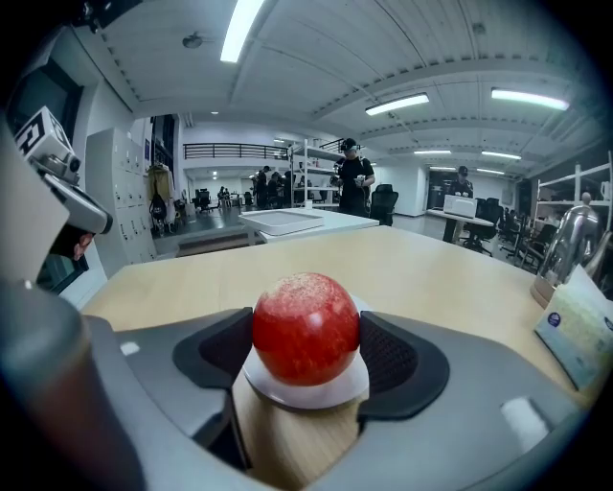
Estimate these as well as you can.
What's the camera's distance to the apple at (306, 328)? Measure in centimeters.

6.0cm

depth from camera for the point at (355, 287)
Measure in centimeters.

21.8cm

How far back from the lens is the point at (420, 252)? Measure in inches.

12.9in

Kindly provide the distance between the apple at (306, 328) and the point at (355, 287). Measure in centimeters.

17.9cm

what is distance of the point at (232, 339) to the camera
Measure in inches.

2.5in

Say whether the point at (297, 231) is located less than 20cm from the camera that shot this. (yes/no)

no

